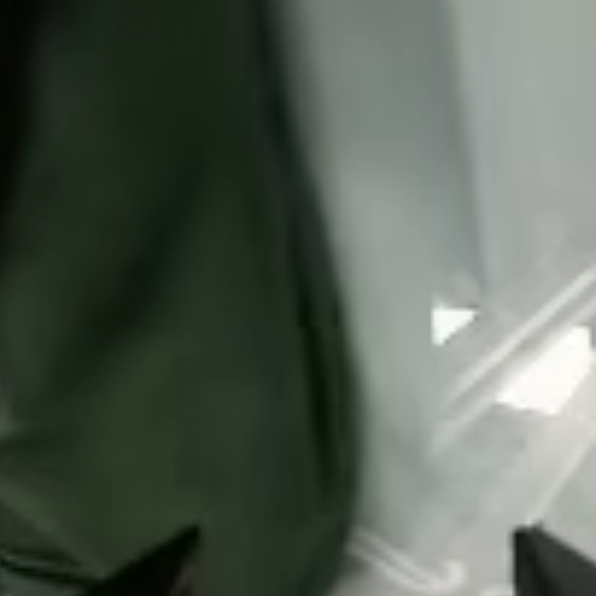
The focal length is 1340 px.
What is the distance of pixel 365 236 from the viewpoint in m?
0.193

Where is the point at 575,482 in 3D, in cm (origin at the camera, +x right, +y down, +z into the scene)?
(4.0, 2.6, 19.1)

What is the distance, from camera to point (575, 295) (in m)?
0.174

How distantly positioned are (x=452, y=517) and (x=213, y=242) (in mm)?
60

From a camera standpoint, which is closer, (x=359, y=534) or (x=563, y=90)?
(x=563, y=90)

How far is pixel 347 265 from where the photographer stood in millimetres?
198

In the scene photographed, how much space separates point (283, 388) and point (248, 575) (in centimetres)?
4.1

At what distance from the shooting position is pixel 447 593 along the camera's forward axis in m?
0.223

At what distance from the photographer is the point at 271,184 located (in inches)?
7.55

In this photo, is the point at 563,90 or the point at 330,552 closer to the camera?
the point at 563,90

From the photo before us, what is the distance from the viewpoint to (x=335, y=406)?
0.696ft

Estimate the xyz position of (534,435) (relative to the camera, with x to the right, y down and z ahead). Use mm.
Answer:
(34, 20, 192)

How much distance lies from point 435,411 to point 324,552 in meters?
0.041

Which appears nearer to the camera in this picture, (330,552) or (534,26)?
(534,26)

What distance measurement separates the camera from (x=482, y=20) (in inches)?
6.37

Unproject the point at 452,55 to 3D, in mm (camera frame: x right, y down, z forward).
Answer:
(19, -30, 167)

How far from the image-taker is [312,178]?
19.4 centimetres

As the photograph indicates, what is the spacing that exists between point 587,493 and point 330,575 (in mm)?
60

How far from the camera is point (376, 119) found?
18.0cm

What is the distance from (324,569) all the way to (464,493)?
0.121ft

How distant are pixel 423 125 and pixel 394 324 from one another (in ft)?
0.114
